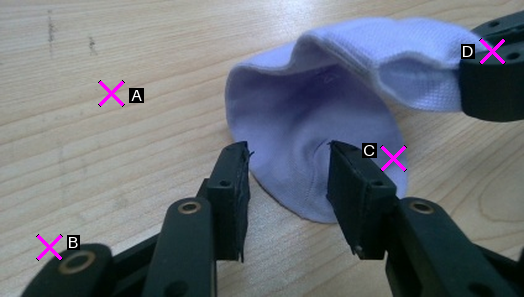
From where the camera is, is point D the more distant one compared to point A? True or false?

False

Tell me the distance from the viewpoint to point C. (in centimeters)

11.5 cm

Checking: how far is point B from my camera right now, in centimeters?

10.2 cm

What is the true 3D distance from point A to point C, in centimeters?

14.0 cm

